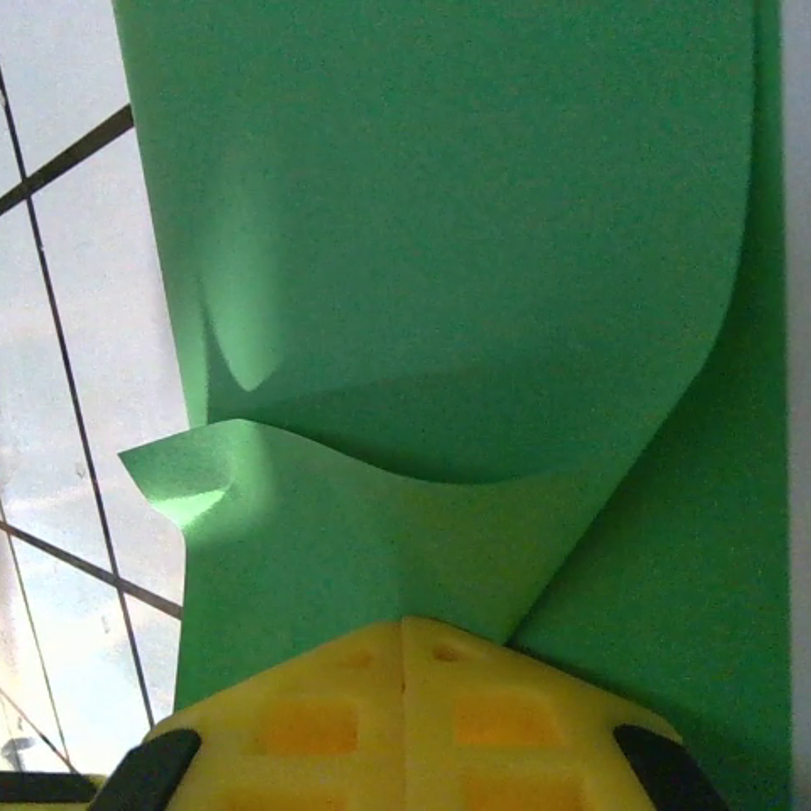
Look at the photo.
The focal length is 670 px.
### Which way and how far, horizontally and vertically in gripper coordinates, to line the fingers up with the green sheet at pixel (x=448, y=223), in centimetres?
0.5 centimeters to the right, 5.8 centimeters up

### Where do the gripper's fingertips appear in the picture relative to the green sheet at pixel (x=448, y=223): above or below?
below

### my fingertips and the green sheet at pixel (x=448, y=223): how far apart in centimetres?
5.9 centimeters

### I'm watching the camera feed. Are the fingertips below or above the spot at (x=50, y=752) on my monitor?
above

